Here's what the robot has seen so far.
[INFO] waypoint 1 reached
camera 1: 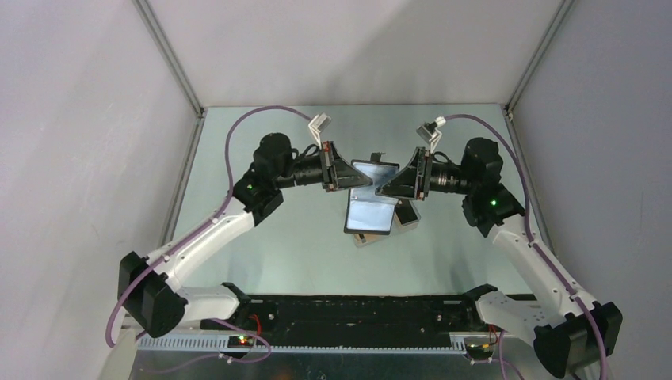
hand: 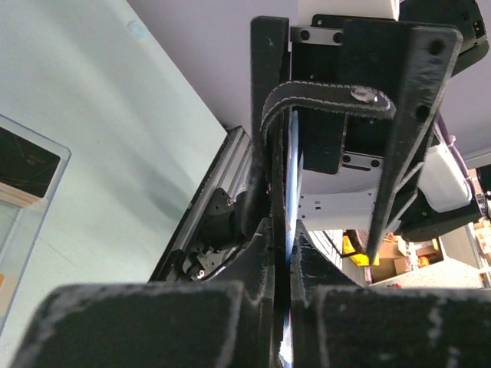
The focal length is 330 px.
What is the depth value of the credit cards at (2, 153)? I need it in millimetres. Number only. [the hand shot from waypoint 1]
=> 312
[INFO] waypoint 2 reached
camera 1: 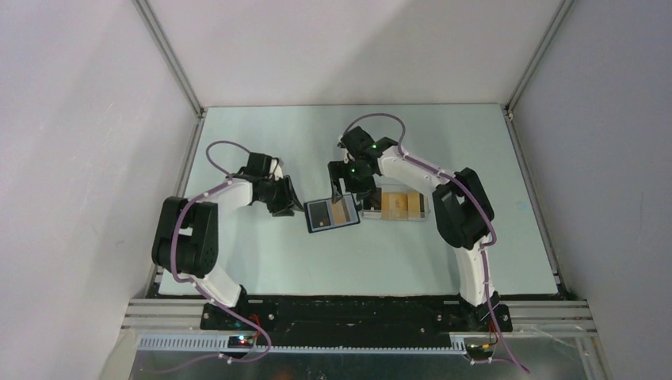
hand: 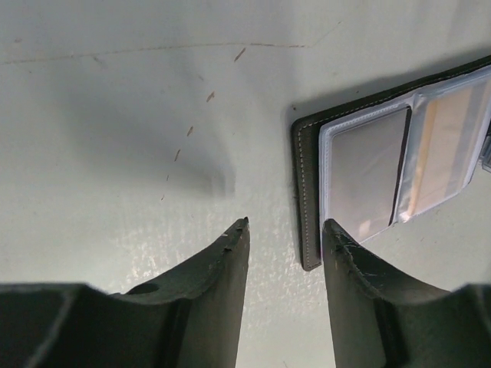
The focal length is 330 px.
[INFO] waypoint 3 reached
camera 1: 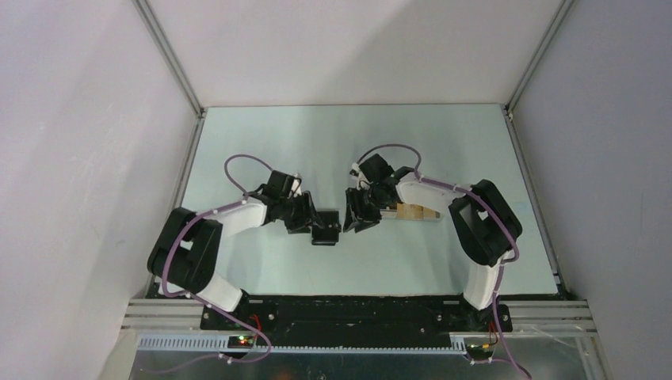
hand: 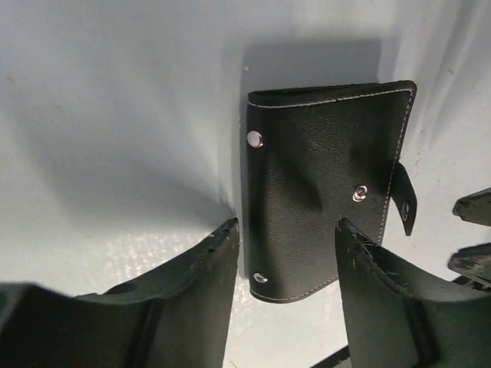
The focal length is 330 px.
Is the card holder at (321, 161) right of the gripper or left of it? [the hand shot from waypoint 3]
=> right
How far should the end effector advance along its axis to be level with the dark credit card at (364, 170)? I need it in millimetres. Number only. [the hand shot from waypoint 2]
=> 41
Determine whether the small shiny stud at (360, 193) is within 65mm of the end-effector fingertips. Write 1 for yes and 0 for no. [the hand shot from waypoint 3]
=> 1
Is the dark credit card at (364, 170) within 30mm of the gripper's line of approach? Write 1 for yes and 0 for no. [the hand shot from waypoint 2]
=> 0
